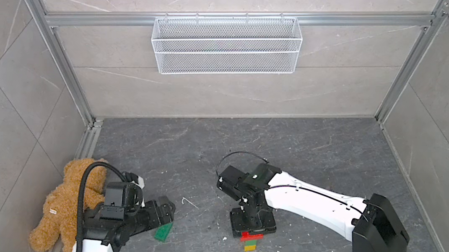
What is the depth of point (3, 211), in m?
0.789
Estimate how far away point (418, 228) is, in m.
0.944
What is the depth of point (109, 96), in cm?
118.9
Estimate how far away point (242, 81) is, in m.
1.141
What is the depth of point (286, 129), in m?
1.202
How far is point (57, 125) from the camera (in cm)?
103.0
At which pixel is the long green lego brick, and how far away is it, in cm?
(161, 232), 91.2 cm
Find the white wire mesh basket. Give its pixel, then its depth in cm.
(192, 49), 90.2 cm
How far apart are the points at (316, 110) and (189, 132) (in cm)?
52.3
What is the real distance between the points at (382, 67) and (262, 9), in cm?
50.4
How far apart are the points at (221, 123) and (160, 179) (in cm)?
33.7
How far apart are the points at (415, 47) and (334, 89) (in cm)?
28.7
